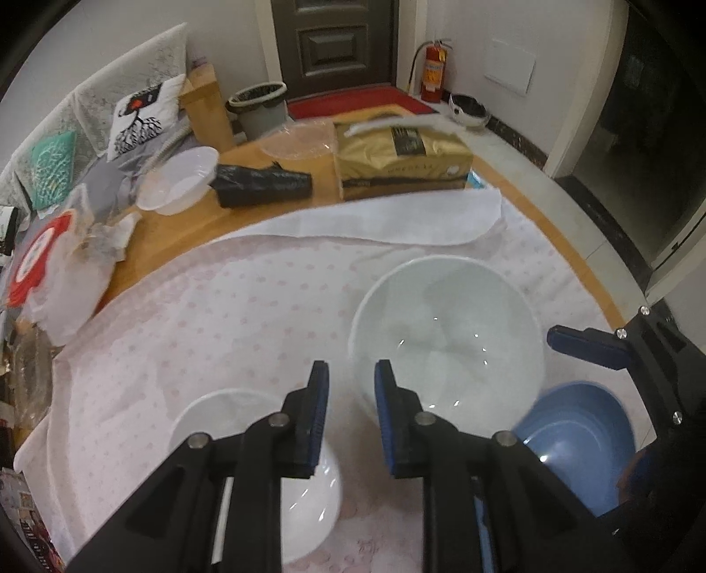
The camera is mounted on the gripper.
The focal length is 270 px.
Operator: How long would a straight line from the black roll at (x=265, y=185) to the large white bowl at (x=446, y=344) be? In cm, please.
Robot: 25.3
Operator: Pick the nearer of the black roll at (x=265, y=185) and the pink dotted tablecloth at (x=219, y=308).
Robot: pink dotted tablecloth
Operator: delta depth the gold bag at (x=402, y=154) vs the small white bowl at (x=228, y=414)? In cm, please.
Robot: 10.1
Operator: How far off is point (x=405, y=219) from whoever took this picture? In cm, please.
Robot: 27.1
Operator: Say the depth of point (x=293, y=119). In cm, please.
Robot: 131.1
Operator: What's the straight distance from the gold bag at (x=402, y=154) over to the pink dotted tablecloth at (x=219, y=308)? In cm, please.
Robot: 24.4
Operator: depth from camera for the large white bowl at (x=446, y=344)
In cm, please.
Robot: 17.9
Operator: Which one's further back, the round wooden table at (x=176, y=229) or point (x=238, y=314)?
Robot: round wooden table at (x=176, y=229)
